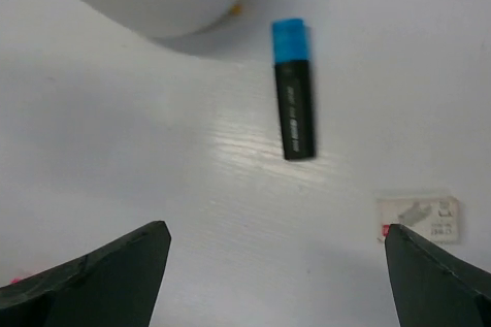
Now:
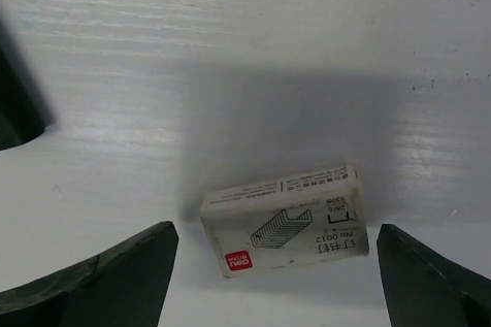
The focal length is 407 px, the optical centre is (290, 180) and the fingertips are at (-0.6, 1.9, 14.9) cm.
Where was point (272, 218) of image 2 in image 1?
[411, 207]
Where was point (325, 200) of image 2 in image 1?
[439, 201]
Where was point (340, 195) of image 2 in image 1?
[447, 201]
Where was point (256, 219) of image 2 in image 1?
[403, 206]
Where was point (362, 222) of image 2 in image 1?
[456, 218]
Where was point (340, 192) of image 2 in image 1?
[447, 200]
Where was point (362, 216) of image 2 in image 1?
[456, 215]
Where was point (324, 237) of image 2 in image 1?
[435, 225]
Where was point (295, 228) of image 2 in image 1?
[421, 215]
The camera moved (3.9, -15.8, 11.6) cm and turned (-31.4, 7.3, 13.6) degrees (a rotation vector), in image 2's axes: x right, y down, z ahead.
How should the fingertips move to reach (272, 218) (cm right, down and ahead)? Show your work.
Match in image 1: (411, 207)
Lens distortion: small
Corrected for the turn = (411, 207) rotated by (31.4, -7.3, -13.6) degrees = (343, -56)
Parallax in y = -56 - 218 = -274 px
Pixels from centre = -56 - 180 = -236 px
Depth = (focal length * move down - pixels from centre * move ahead) / parallax = (407 * (-15.8) - (-236) * 11.6) / (-274) = (-6430.6 - (-2737.6)) / (-274) = -3693 / (-274) = 13.5 cm
Right of the camera = (x - centre x) * depth / focal length = (272 - 290) * 13.5 / 407 = -0.6 cm
Down from the camera = (y - centre y) * depth / focal length = (218 - 180) * 13.5 / 407 = 1.3 cm
Offset = (right, down, depth) - fingertips = (-0.6, 1.3, 13.5) - (-0.6, 1.9, 14.9) = (0.0, -0.6, -1.4) cm
Between the fingers? maybe
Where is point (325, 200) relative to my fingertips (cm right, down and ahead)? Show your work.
Match in image 1: (439, 201)
Lens distortion: small
Corrected for the turn = (439, 201) rotated by (31.4, -7.3, -13.6) degrees = (372, -71)
Parallax in y = -71 - 200 = -271 px
Pixels from centre = -71 - 180 = -251 px
Depth = (focal length * move down - pixels from centre * move ahead) / parallax = (407 * (-15.8) - (-251) * 11.6) / (-271) = (-6430.6 - (-2911.6)) / (-271) = -3519 / (-271) = 13.0 cm
Right of the camera = (x - centre x) * depth / focal length = (325 - 290) * 13.0 / 407 = 1.1 cm
Down from the camera = (y - centre y) * depth / focal length = (200 - 180) * 13.0 / 407 = 0.6 cm
Offset = (right, down, depth) - fingertips = (1.1, 0.6, 13.0) - (-0.6, 1.9, 14.9) = (1.7, -1.3, -1.9) cm
Between the fingers? no
